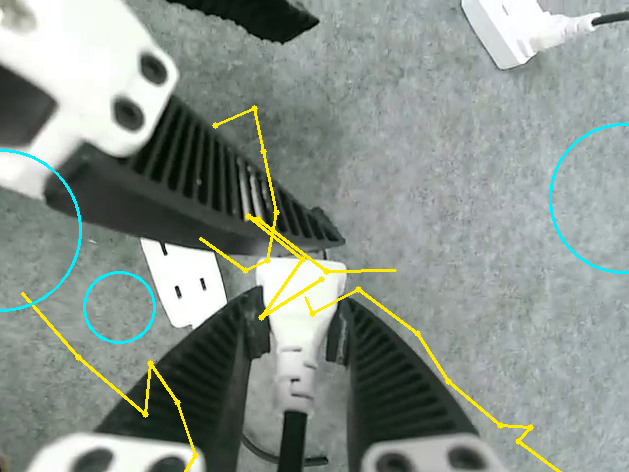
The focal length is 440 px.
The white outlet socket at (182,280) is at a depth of 20.7 centimetres.
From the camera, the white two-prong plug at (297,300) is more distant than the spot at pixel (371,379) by 2.2 centimetres.
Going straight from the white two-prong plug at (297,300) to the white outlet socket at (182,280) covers 11.1 centimetres.
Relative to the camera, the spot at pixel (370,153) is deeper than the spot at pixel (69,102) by 18.8 centimetres.
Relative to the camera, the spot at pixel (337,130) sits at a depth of 24.1 centimetres.
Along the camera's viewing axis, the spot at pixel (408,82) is 25.1 centimetres out.
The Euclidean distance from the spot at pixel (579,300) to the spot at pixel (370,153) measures 19.7 centimetres.
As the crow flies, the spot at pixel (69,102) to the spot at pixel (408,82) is 21.7 centimetres.
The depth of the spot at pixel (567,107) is 29.1 centimetres.
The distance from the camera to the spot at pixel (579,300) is 32.1 centimetres.
